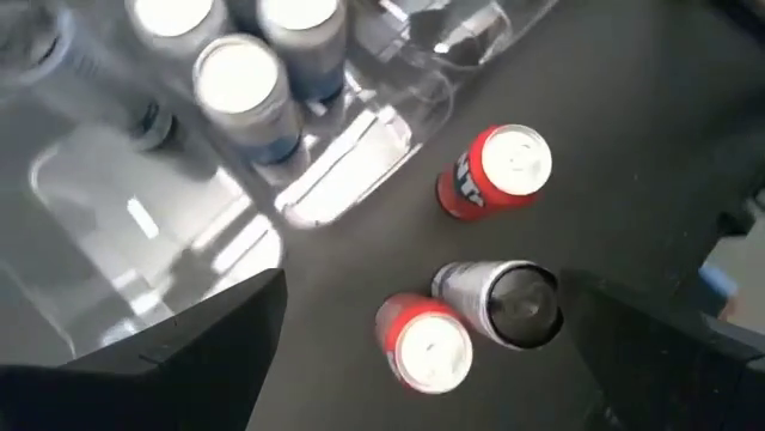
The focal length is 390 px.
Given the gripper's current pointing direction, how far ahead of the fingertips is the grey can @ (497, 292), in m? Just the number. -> 0.121
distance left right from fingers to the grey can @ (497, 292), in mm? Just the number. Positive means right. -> 61
